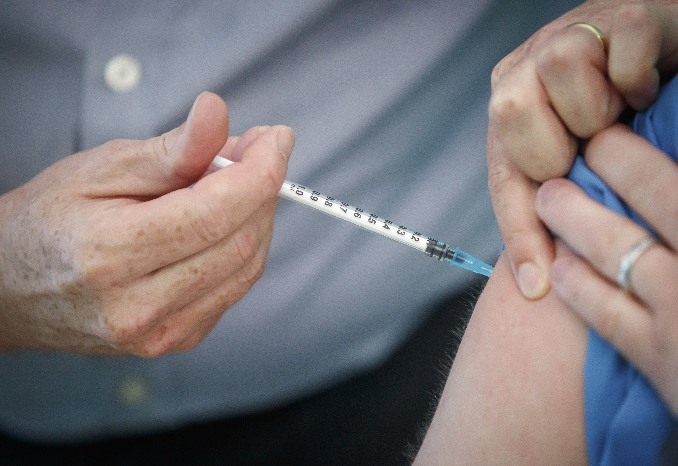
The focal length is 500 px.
How long is the silver ring near (x=631, y=261) please? I need it in millimetres. A rough figure will do. -> The overall length of the silver ring near (x=631, y=261) works out to 19 millimetres.
Please report the distance between the lens and the gold wedding ring near (x=593, y=30). I need it in millimetres. A rough figure will do. -> From the viewpoint of this photo, the gold wedding ring near (x=593, y=30) is 202 millimetres away.
If I'm looking through this camera, how far away is the silver ring near (x=631, y=261)? I need it in millimetres. A rough figure will do. -> By my estimate, the silver ring near (x=631, y=261) is 170 millimetres from the camera.
